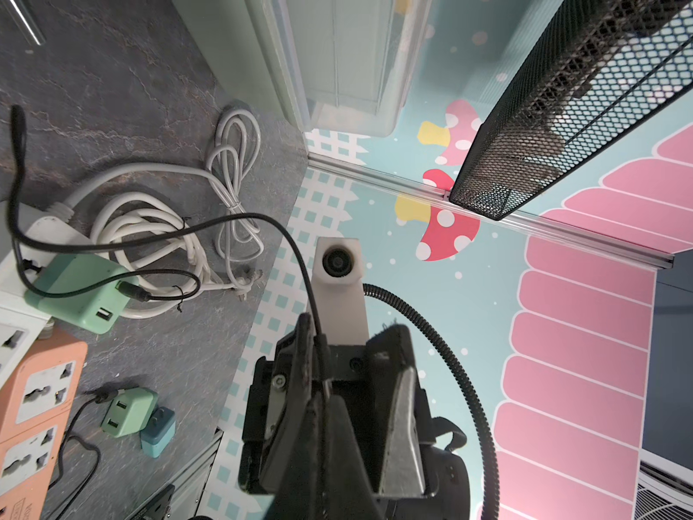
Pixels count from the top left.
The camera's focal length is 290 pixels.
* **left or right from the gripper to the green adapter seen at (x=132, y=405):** left
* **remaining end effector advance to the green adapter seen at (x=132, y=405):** 15.5 cm
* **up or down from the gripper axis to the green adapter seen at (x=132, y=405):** down
